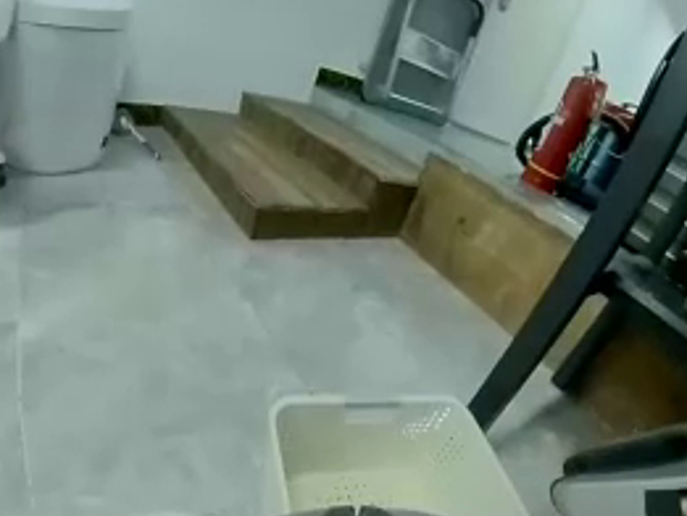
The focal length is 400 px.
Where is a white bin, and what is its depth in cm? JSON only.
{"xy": [56, 75], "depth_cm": 73.8}
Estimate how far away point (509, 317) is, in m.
1.03
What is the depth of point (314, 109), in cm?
171.2
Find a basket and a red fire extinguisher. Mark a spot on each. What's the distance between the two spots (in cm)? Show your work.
Basket: at (340, 454), depth ≈ 49.0 cm
Red fire extinguisher: at (588, 93), depth ≈ 111.3 cm
Offset across the image ≈ 120.5 cm
Depth offset = 111.3 - 49.0 = 62.3 cm
Straight-line distance = √(offset across the image² + depth offset²) = √(120.5² + 62.3²) = 135.7 cm
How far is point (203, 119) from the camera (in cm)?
141.8
